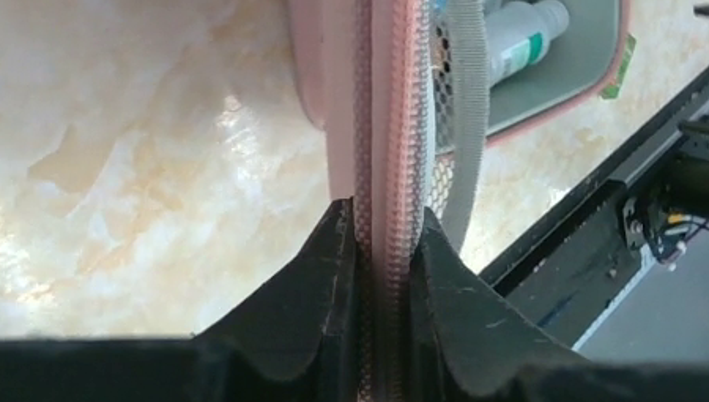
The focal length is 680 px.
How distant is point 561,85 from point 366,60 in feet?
1.269

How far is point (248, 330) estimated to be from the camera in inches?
3.29

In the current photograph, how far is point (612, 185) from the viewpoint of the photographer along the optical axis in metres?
0.665

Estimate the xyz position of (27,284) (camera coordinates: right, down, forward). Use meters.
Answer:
(-0.156, 0.039, 0.335)

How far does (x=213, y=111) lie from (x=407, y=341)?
0.919 ft

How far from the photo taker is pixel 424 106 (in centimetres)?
10.5

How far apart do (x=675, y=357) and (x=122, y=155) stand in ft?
2.471

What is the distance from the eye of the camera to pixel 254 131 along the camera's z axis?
15.42 inches

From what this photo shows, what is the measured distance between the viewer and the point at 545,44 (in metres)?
0.460

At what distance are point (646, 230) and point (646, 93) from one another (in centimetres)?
14.2

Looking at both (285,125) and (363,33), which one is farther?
(285,125)

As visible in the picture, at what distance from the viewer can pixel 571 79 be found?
46.1 cm

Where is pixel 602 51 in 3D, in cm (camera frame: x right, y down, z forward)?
(17.3, -10.4, 45.8)

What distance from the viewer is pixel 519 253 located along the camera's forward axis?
1.945 feet

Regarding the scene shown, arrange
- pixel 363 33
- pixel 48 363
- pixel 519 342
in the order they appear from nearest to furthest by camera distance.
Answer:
pixel 48 363
pixel 519 342
pixel 363 33

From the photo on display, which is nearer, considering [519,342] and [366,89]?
[519,342]

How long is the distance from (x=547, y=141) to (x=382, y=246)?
1.624 ft

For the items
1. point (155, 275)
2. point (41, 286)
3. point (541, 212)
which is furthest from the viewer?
point (541, 212)

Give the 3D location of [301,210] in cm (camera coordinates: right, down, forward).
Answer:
(-3.2, 0.5, 42.8)

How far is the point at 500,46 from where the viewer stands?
42.8cm

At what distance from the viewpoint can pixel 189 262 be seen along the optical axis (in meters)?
0.388

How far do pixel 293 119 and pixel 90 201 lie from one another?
12.4 cm
